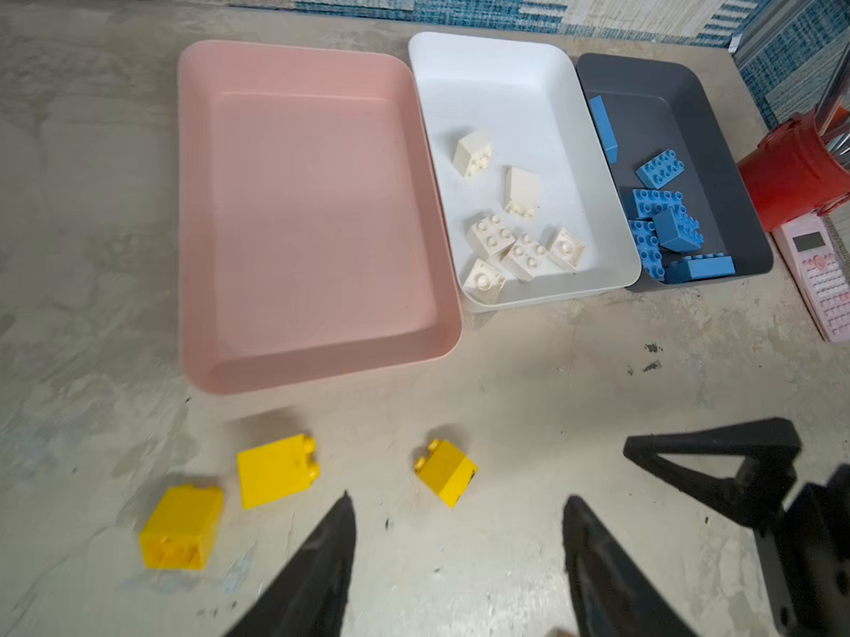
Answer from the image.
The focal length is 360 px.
Would the centre of the photo get closer to the yellow brick @ (278, 470) if the yellow brick @ (278, 470) were nudged slightly leftward? Return JSON. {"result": "no"}
If the picture were reflected across its vertical centre line, is the cream white lego @ (490, 237) then to the left or right of the yellow brick @ (278, 470)? Return JSON. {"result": "left"}
Suppose the right arm holds the yellow brick @ (278, 470) and the left arm holds the pink tray @ (320, 284), each across its width. Which arm has its fingers farther apart, left arm or right arm? Return JSON. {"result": "left arm"}
If a label said the yellow brick @ (278, 470) is shorter than the pink tray @ (320, 284), would the label be inaccurate? Return JSON. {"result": "no"}
Does a band rising from the image's bottom edge touch the cream white lego @ (490, 237) before it touches the yellow brick @ (278, 470)? Return JSON. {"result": "no"}
